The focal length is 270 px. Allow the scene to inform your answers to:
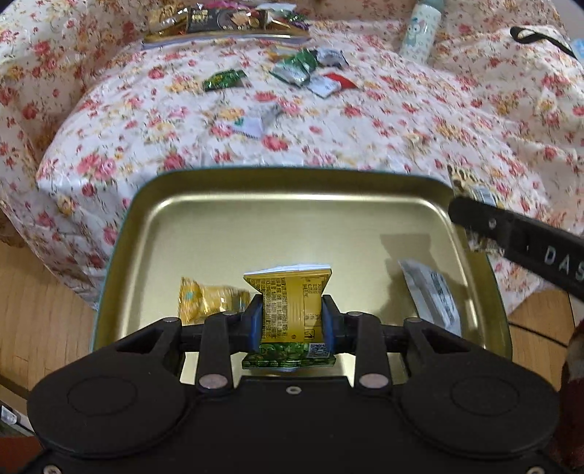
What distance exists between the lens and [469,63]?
40.0 centimetres

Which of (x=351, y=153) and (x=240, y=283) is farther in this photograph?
(x=351, y=153)

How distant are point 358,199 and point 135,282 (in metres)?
0.213

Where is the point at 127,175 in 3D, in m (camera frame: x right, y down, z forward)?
(-0.158, -0.059, 0.219)

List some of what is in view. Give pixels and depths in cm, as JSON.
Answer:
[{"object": "gold tin tray", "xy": [292, 215], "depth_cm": 24.0}, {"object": "white packet", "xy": [434, 295], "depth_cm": 18.4}, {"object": "yellow wrapped candy", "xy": [208, 299], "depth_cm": 17.3}]

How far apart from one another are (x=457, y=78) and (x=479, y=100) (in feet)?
0.311

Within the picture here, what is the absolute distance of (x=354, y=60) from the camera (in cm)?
40.1

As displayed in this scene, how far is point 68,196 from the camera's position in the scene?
0.699ft

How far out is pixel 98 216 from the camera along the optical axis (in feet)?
0.749

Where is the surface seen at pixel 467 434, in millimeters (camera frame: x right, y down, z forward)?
(35, 40, 36)

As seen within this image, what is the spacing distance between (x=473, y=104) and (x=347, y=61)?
10.42 inches

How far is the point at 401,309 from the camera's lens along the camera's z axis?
0.207 meters

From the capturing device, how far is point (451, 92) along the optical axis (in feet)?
1.373

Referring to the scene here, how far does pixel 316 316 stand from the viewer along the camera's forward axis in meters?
0.135

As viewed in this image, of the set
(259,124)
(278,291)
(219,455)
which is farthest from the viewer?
(259,124)

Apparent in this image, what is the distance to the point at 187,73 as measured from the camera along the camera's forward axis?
31.4 centimetres

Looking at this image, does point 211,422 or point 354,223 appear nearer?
point 211,422

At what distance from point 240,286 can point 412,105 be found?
13.91 inches
